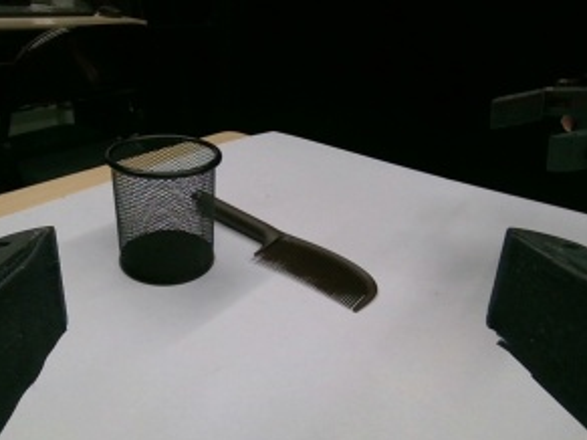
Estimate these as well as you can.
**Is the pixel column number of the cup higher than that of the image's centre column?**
No

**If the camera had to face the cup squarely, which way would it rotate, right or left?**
Left

